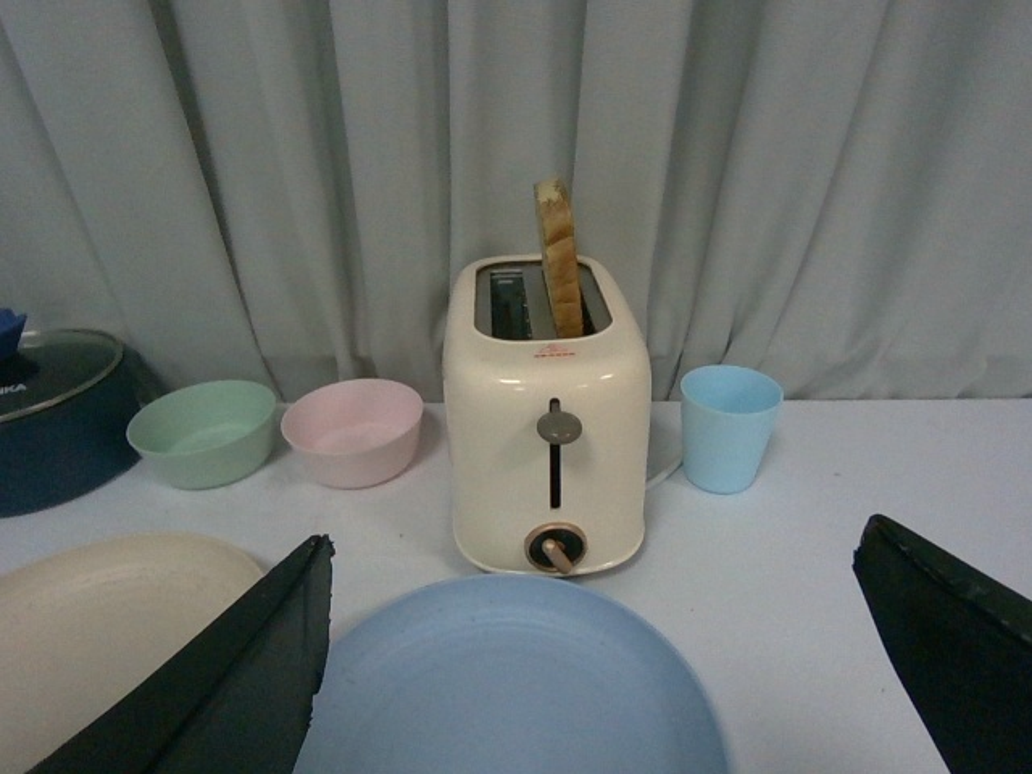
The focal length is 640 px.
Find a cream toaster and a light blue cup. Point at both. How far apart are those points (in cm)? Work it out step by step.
Cream toaster: pixel (545, 411), depth ≈ 35.8 cm
Light blue cup: pixel (726, 452), depth ≈ 48.2 cm
Gap across the image ≈ 14.5 cm
Depth gap = 48.2 − 35.8 = 12.4 cm
Distance = √(gap across the image² + depth gap²) = √(14.5² + 12.4²) = 19.1 cm
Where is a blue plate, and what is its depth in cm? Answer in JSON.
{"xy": [486, 673], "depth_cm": 36.6}
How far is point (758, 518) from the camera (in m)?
0.485
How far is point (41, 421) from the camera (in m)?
0.478
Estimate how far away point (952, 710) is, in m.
0.081
